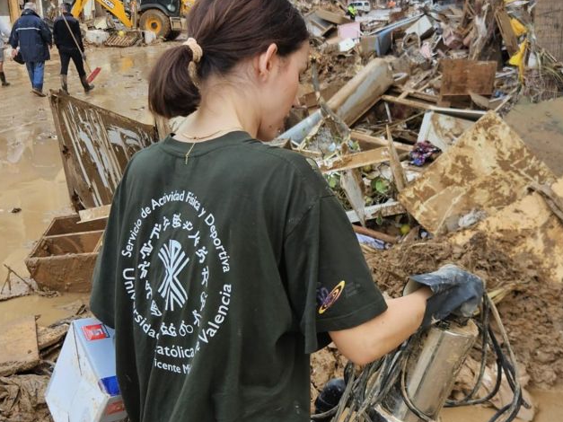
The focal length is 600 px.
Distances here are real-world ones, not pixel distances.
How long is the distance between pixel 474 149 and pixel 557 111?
2.62 feet

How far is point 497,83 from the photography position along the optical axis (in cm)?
720

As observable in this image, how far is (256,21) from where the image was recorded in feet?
3.64

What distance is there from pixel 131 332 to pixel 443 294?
67 cm

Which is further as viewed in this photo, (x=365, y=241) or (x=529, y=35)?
(x=529, y=35)

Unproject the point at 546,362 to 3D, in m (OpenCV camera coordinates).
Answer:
(1.52, 0.87, 3.38)

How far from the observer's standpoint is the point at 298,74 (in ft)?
3.96

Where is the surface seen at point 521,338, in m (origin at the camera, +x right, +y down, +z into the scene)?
(1.42, 0.76, 3.49)

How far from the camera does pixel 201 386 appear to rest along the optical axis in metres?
1.10

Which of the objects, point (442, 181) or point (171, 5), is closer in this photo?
point (442, 181)

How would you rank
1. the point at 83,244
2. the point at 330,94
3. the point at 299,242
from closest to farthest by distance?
the point at 299,242 → the point at 83,244 → the point at 330,94

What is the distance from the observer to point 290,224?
1019mm

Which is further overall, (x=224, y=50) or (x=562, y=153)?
(x=562, y=153)

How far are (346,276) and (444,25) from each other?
14.0 m

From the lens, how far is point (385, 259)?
4.08 metres

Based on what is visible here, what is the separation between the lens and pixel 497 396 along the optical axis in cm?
312

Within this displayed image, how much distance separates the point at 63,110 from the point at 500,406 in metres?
3.99

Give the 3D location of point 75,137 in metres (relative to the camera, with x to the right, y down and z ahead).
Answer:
(-1.73, -0.62, 5.11)

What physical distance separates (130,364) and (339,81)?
9393 millimetres

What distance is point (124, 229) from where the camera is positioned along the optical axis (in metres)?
1.23

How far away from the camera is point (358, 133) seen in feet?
19.2

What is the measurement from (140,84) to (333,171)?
10.0 m

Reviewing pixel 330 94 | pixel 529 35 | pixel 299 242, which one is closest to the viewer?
pixel 299 242
